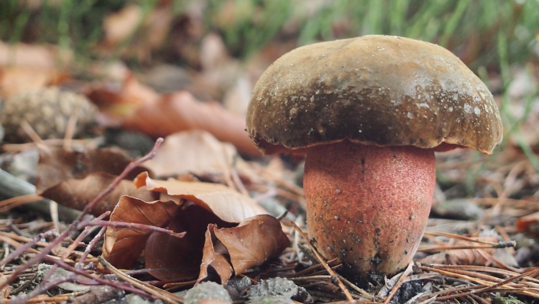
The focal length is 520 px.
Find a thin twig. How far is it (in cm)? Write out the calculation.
Pixel: (136, 226)
Edge pixels: (89, 222), (186, 232)
Size in the image = sqrt((186 - 89)**2 + (232 - 222)**2) = 98 px
Physical size ~ 3.5 cm
Distance = focal length * physical size / size in the image = 520 * 3.5 / 98 = 18.6 cm
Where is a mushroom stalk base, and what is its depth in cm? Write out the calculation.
Pixel: (368, 204)
Edge pixels: (364, 282), (370, 146)
Size in the image = sqrt((370 - 364)**2 + (282 - 146)**2) = 136 px
Physical size ~ 6.0 cm
Distance = focal length * physical size / size in the image = 520 * 6.0 / 136 = 22.9 cm
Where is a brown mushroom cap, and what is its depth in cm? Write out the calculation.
Pixel: (372, 97)
Edge pixels: (251, 97), (492, 100)
Size in the image = sqrt((492 - 251)**2 + (100 - 97)**2) = 241 px
Physical size ~ 9.6 cm
Distance = focal length * physical size / size in the image = 520 * 9.6 / 241 = 20.7 cm
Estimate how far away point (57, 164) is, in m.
0.288
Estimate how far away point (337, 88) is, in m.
0.206
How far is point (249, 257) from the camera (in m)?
0.224
